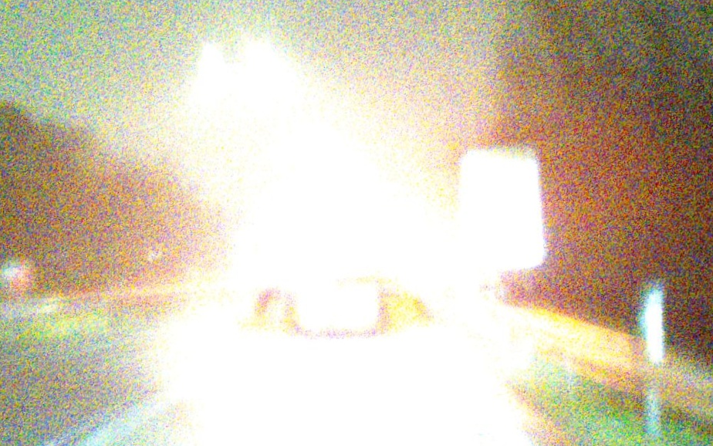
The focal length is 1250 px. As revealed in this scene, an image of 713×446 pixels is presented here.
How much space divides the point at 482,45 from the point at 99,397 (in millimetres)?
27505

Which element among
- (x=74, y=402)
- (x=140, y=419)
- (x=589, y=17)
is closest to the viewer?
(x=140, y=419)

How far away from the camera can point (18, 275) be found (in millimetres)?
57773

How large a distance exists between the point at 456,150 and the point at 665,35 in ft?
24.6

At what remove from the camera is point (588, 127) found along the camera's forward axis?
134 ft

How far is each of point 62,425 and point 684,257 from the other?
12101 mm

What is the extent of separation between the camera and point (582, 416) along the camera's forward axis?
12.8 meters

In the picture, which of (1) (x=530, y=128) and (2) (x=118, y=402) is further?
(1) (x=530, y=128)

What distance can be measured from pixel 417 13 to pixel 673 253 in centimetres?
1913

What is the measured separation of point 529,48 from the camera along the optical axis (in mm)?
40144

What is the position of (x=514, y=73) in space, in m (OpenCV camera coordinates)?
(4.99, -4.51, 40.24)

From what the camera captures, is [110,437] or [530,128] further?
[530,128]

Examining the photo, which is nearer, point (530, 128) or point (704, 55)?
point (704, 55)

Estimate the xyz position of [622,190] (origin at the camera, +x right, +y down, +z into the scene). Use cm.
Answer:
(833, -95, 3994)

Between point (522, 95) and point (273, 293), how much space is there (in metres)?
32.7

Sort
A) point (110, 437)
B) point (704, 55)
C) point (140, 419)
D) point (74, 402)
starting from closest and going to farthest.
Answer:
point (110, 437) → point (140, 419) → point (74, 402) → point (704, 55)

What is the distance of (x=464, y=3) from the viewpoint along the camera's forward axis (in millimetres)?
40114

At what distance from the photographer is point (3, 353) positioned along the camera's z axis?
74.1ft

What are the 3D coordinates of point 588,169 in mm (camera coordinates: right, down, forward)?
(7301, -1599, 40139)

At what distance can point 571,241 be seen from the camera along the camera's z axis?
4020 cm

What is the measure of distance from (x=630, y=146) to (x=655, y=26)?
3680 mm

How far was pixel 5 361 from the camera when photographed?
2098 centimetres

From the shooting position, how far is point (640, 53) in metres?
39.9
